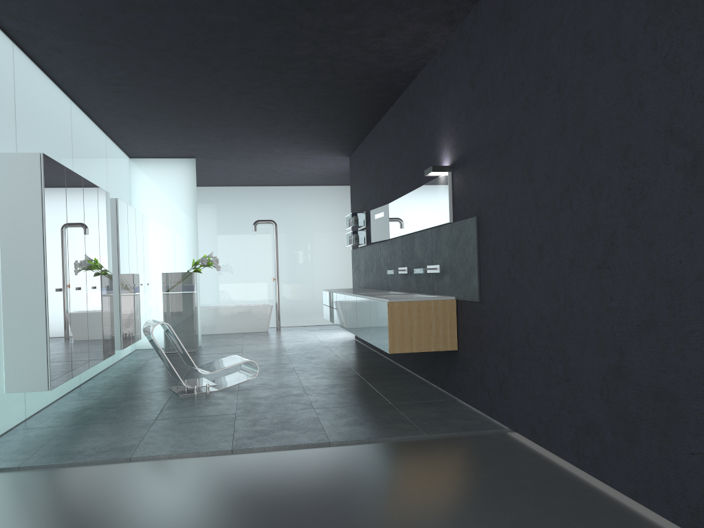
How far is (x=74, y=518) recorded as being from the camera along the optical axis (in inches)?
140

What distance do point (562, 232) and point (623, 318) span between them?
871mm

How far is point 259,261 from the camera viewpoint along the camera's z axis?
53.1 feet

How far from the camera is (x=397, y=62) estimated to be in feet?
23.2

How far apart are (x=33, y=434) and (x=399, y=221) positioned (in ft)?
16.9

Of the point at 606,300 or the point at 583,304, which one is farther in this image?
the point at 583,304

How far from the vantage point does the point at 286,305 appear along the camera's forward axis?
16.3 m

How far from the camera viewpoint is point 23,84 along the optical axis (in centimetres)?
634

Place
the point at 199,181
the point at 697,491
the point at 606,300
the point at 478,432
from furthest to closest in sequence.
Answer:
the point at 199,181, the point at 478,432, the point at 606,300, the point at 697,491

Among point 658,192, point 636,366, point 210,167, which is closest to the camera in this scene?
point 658,192

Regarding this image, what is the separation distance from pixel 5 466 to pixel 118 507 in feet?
4.74

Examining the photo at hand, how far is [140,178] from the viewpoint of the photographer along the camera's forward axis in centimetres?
1201

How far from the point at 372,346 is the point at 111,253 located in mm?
4732

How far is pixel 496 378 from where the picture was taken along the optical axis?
212 inches

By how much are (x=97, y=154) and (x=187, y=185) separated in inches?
112

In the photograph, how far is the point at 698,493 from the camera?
297cm

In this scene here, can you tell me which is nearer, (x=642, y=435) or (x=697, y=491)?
(x=697, y=491)

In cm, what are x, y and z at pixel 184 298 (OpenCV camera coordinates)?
(-313, 40, 1138)

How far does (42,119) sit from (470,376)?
5496mm

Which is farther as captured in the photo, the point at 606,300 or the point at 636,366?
the point at 606,300

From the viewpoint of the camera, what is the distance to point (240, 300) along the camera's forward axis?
16112 mm

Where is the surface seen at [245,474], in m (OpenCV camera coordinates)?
(-0.74, 1.37, 4.24)

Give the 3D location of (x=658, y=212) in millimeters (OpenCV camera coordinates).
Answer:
(1609, -339, 3202)
